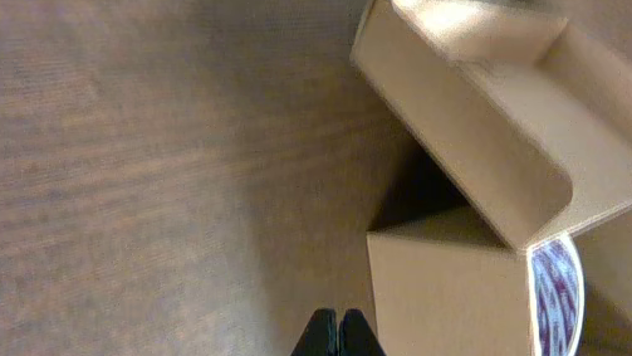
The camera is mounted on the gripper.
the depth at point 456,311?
Approx. 0.195 meters

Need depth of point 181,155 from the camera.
Approx. 0.186 meters

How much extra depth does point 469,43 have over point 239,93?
Approx. 0.062 meters

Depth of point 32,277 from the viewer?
Approx. 0.157 meters

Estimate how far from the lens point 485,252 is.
Approx. 0.178 meters

